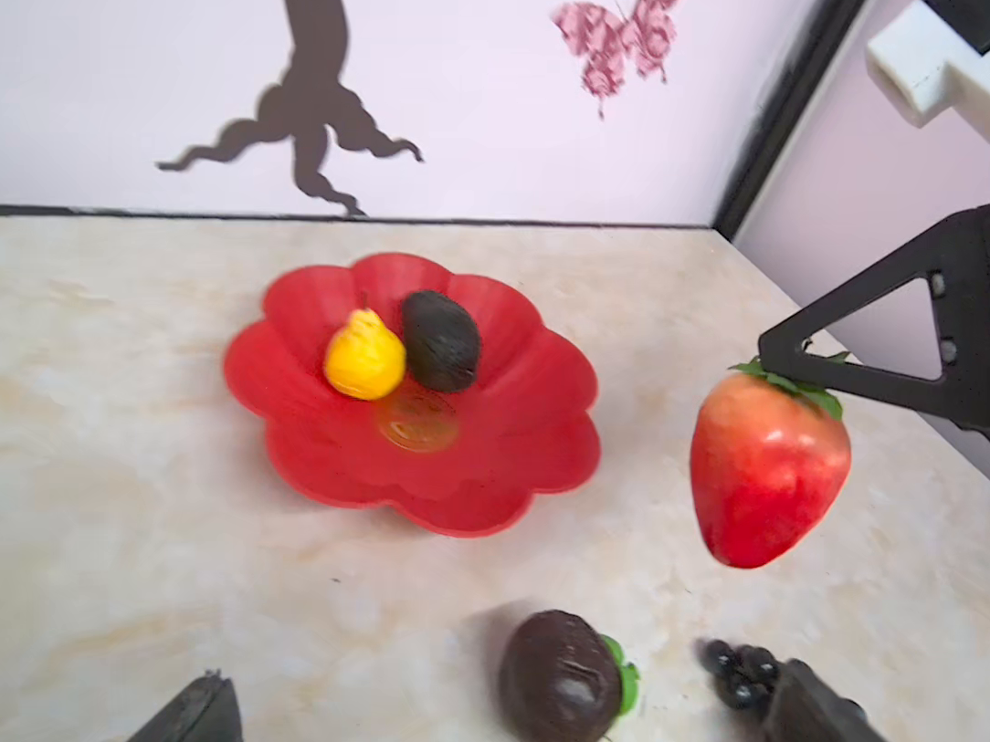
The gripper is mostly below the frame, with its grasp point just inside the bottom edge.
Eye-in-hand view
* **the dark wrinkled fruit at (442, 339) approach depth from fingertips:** 34.1 cm
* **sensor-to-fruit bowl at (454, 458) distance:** 43.0 cm
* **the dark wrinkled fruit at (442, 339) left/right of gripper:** Left
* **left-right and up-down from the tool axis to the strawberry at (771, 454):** Right 10.6 cm and down 4.6 cm
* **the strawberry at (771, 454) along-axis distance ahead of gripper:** 13.4 cm
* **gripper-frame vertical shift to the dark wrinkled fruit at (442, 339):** Down 9.6 cm
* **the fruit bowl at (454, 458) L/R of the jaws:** Left
